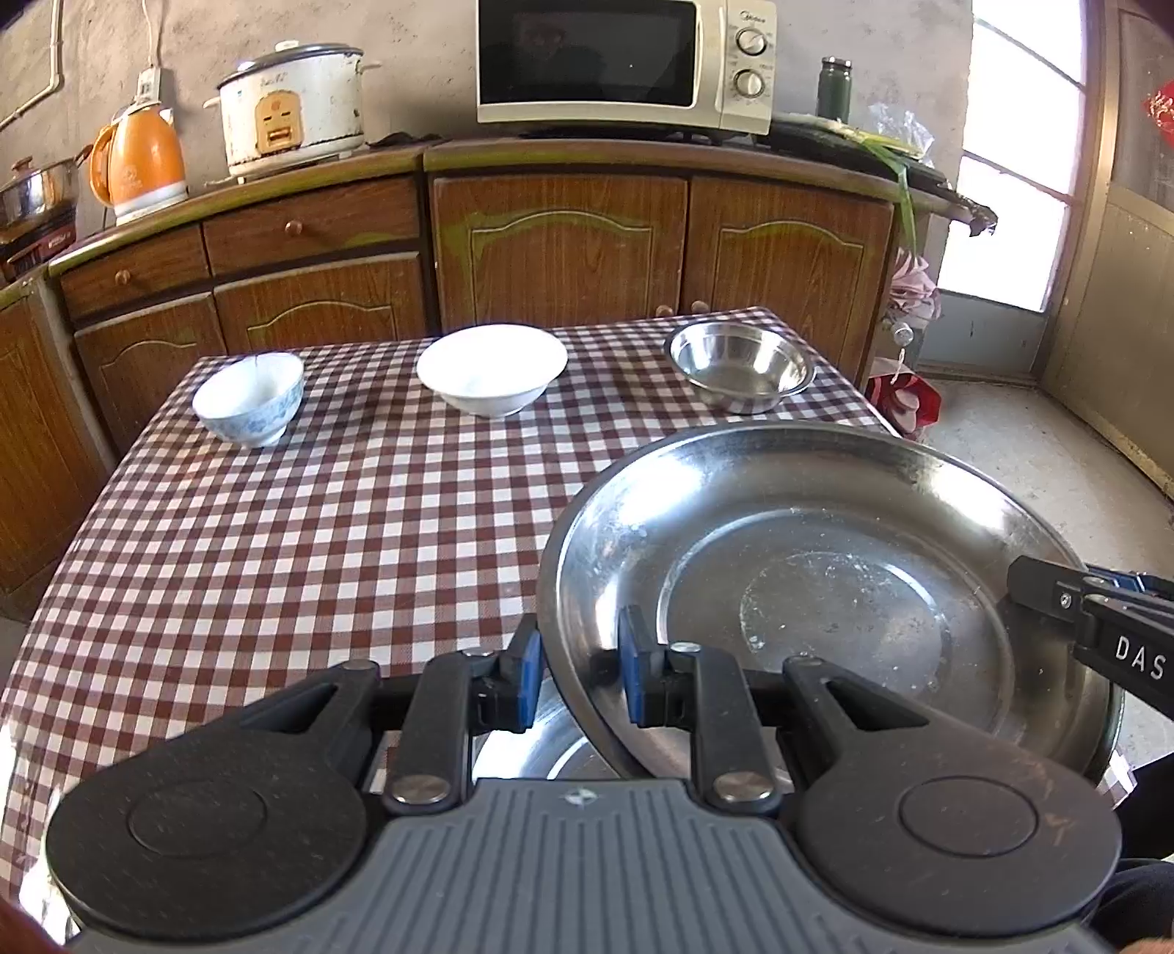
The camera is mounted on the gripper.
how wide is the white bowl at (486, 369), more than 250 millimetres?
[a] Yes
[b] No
[b]
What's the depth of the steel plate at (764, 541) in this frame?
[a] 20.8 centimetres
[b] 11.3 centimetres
[a]
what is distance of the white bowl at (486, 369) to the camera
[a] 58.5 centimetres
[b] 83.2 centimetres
[a]
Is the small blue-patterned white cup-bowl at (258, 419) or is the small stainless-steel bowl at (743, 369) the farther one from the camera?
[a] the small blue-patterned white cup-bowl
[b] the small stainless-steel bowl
[b]
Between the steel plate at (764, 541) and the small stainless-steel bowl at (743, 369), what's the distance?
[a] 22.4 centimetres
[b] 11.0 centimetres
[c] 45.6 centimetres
[c]
